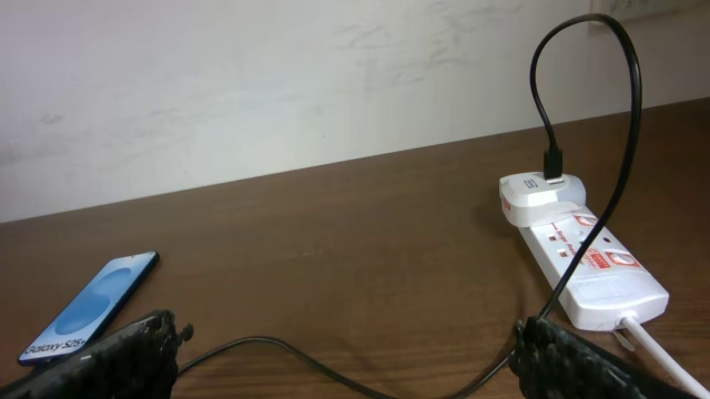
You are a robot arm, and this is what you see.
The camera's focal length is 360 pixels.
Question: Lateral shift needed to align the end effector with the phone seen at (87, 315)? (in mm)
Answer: left: 291

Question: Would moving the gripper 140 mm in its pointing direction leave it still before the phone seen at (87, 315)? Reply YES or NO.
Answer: YES

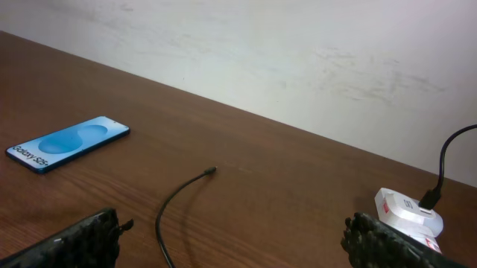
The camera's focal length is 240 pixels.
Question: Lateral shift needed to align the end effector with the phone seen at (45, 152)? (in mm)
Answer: left: 274

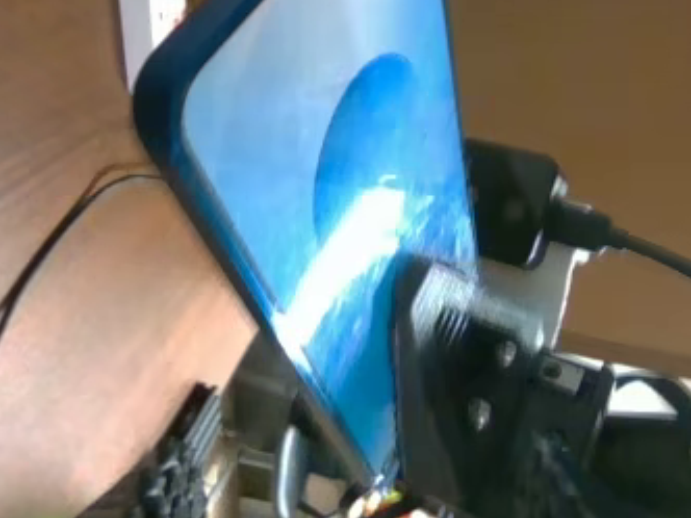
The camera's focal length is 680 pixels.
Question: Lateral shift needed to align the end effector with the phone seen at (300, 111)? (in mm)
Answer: left: 9

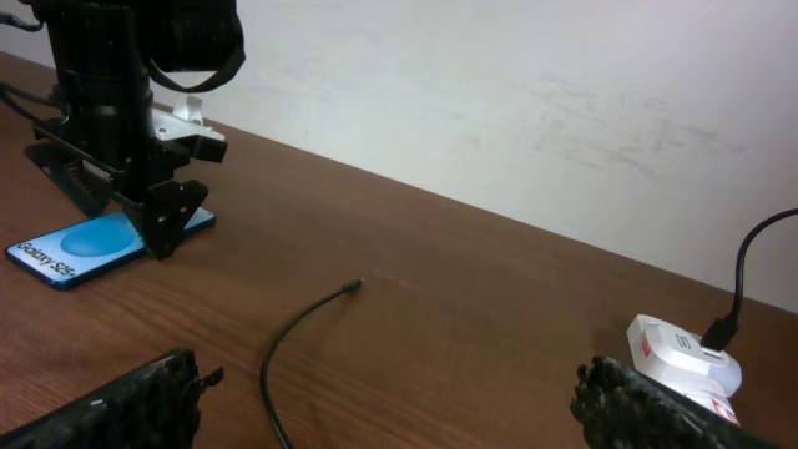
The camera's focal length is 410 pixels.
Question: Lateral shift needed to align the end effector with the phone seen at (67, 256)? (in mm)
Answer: left: 280

